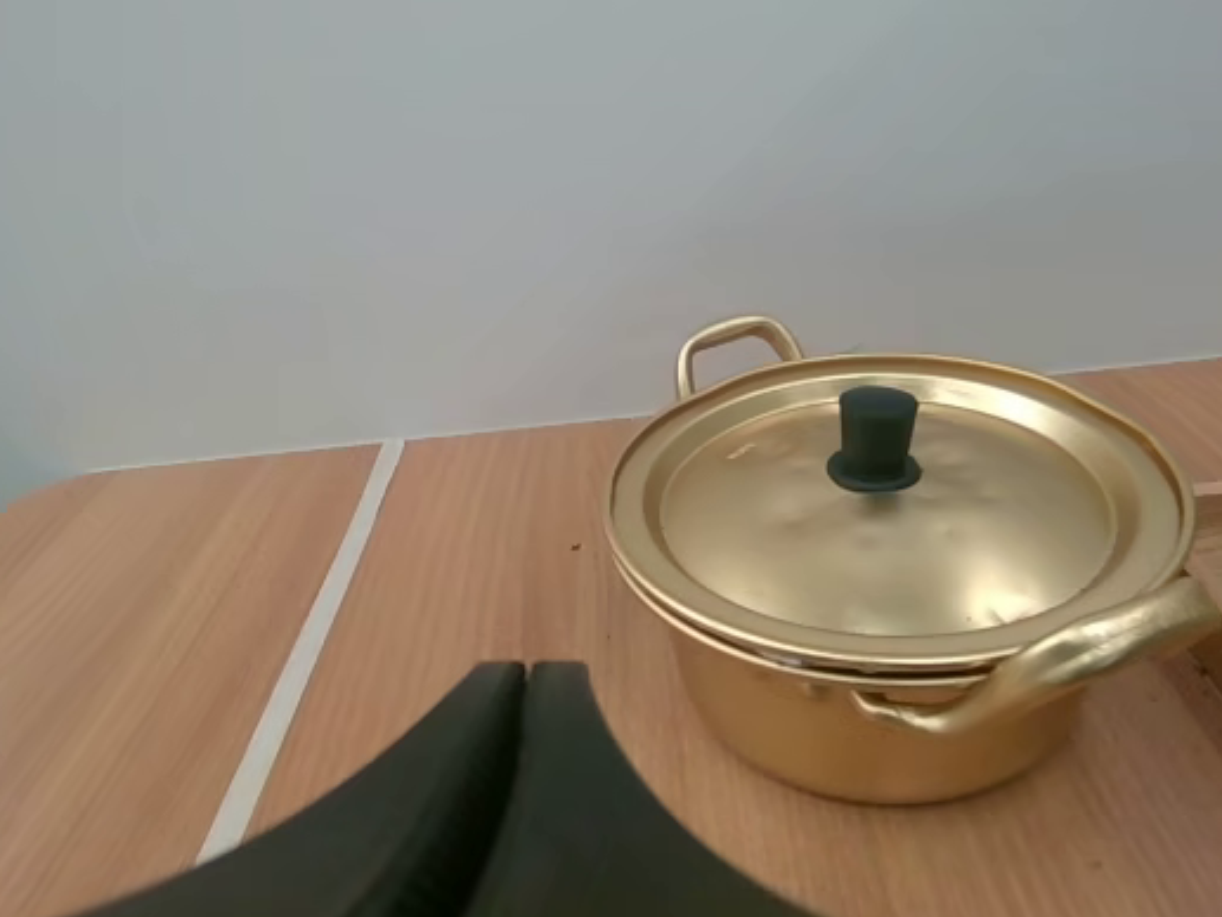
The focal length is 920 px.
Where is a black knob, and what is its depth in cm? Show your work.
Location: (873, 436)
Opposite edges: (874, 386), (874, 492)
Size in the image = 492 - 386 = 106 px
Real size ≈ 3.2 cm
Distance = focal length * real size / size in the image = 920 * 3.2 / 106 = 27.8 cm
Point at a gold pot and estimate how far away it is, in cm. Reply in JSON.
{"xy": [897, 594], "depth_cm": 23.8}
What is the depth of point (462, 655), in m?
0.348
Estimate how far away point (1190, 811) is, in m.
0.253
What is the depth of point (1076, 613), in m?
0.218
